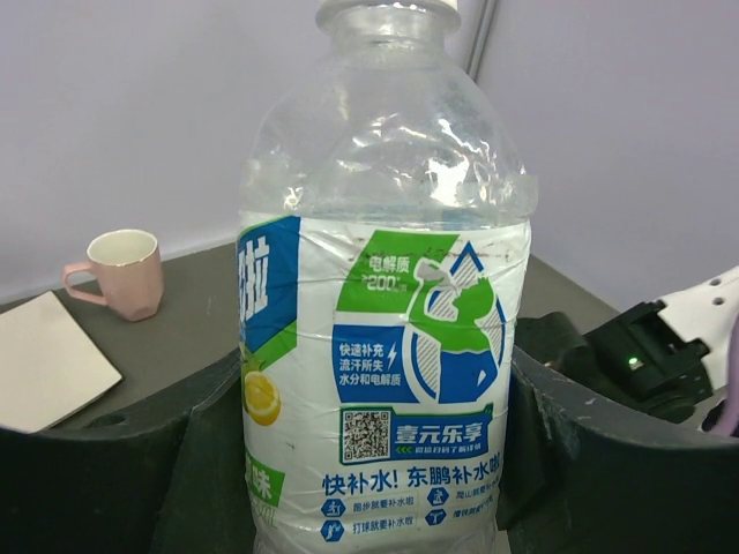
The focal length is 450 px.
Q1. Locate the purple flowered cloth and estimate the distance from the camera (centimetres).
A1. Not found

Q2. Does this frame include the bottle? Reply YES or NO.
A2. YES

